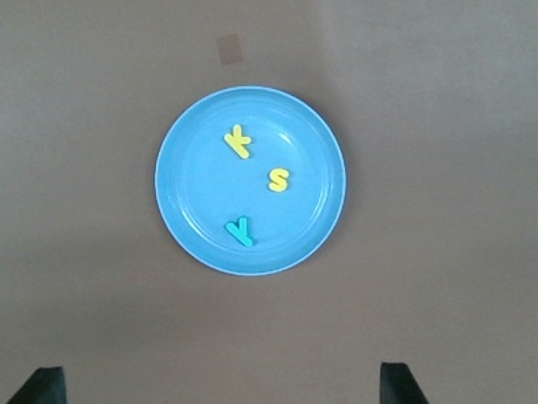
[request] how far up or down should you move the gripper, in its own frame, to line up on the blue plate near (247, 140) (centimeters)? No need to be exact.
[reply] 6 up
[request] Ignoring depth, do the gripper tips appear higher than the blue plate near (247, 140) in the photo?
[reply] no
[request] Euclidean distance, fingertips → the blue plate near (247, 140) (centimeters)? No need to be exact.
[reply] 41
